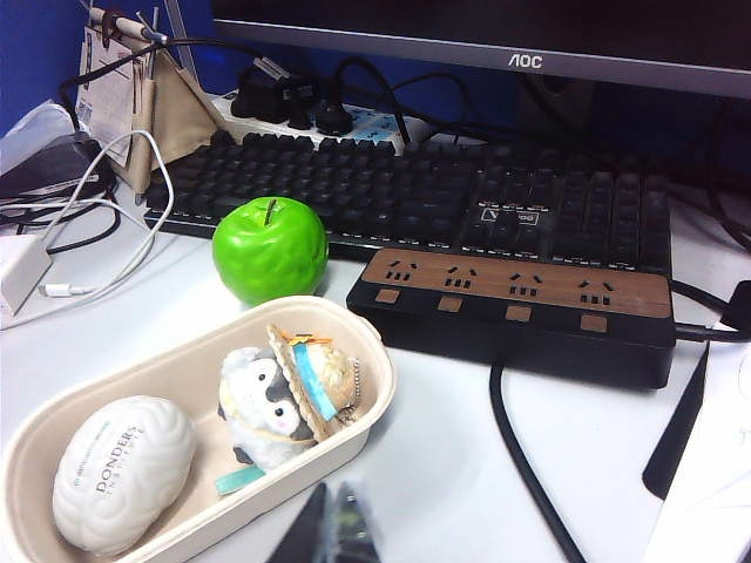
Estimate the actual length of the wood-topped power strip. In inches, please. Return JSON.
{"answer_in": 7.6}
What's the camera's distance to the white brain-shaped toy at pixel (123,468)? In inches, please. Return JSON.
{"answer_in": 9.7}
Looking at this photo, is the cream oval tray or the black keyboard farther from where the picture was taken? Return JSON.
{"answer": "black keyboard"}
